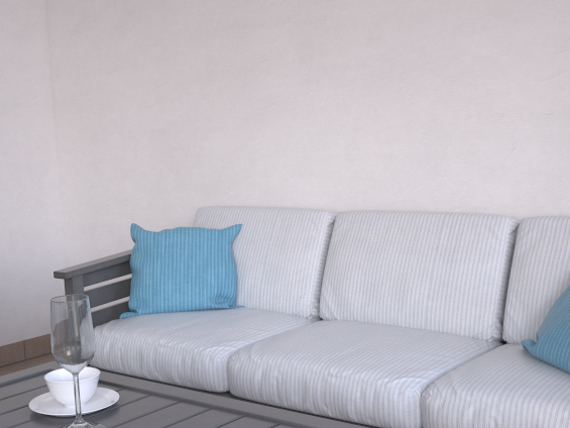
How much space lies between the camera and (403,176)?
10.6 ft

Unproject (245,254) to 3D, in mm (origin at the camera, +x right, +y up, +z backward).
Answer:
(-148, -153, -3345)

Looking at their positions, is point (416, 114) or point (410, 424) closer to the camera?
point (410, 424)

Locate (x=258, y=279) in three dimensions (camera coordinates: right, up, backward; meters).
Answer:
(-0.10, -0.24, -3.27)

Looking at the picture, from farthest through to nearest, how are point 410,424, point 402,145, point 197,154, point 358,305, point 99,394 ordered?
point 197,154
point 402,145
point 358,305
point 410,424
point 99,394

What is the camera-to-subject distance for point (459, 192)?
310cm

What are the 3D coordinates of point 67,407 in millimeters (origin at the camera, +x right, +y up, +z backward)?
(-490, -434, -1968)

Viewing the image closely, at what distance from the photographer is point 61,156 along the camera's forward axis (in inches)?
171

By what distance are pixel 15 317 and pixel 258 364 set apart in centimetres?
195

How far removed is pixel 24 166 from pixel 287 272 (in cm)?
166

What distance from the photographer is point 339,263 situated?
3097mm

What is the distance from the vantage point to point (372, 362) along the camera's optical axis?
2.51 meters

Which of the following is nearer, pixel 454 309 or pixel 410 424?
pixel 410 424

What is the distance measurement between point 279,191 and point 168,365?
97cm

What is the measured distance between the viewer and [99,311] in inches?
129

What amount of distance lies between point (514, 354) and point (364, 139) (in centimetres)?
109

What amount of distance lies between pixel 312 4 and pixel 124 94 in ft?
3.53

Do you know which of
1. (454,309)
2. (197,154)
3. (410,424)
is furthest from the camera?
(197,154)

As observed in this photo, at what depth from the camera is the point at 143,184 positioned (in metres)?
4.03

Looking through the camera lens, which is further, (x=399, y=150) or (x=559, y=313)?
(x=399, y=150)

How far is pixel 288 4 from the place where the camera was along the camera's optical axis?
3446 millimetres

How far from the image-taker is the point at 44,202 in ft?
14.2

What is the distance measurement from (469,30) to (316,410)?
4.45ft
